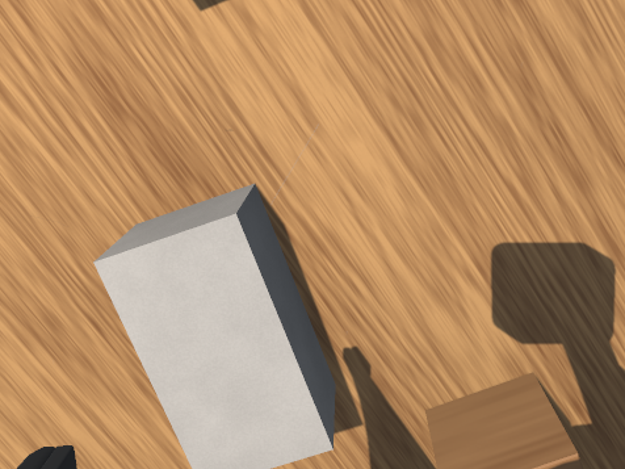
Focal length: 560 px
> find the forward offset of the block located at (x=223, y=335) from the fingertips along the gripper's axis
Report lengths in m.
About 0.096m, forward only.
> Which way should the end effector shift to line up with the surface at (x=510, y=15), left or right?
I'd say right.
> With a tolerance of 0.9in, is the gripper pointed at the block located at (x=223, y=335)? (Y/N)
N
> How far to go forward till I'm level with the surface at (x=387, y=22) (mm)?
132mm.
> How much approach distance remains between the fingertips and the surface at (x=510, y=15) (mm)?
Around 132mm forward.
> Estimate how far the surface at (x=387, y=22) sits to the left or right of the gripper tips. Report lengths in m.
0.012m right, more or less.
